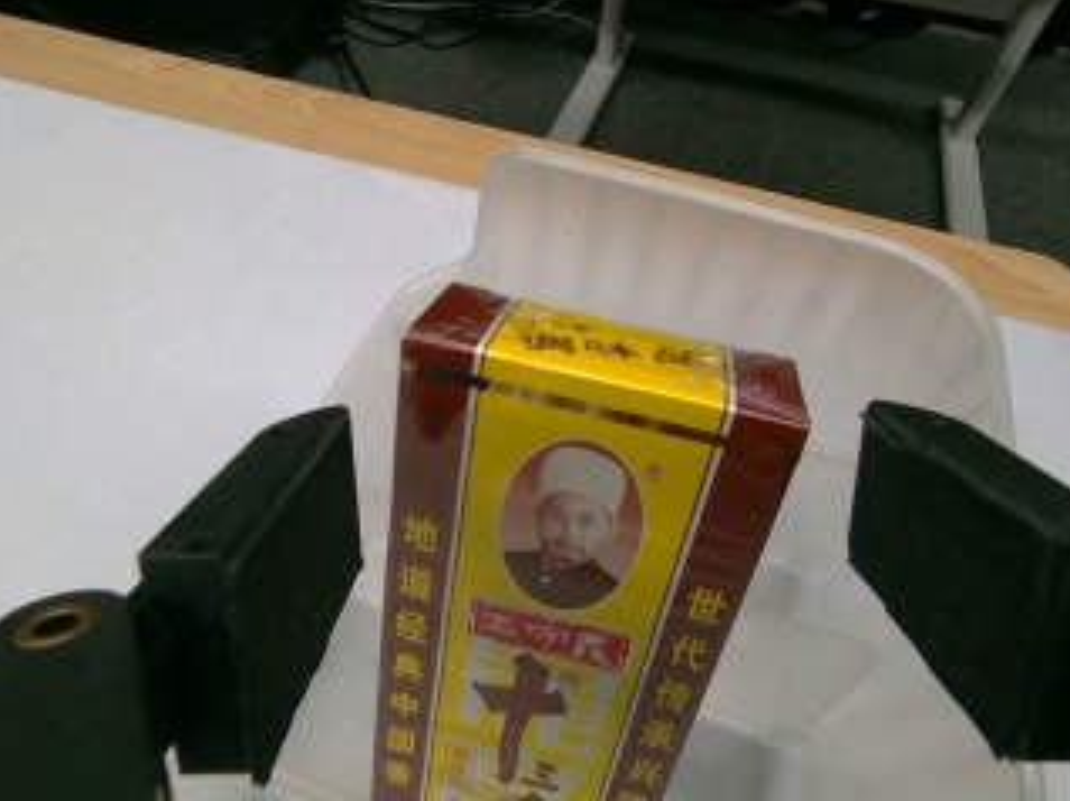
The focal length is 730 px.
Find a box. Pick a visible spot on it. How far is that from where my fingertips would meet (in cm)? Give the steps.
Where the fingertips would meet: at (601, 439), depth: about 11.2 cm
Box: at (600, 439), depth: about 10.8 cm
Forward = object depth - fingertip depth = 10.8 - 11.2 = -0.4 cm
Right of the fingertips: about 0.0 cm
Down from the fingertips: about 0.0 cm
Distance = sqrt(forward^2 + right^2 + down^2) = sqrt((-0.4)^2 + 0.0^2 + 0.0^2) = 0.4 cm
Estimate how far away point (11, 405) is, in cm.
23.9
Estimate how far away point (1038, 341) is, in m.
0.289
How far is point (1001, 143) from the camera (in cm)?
155.1
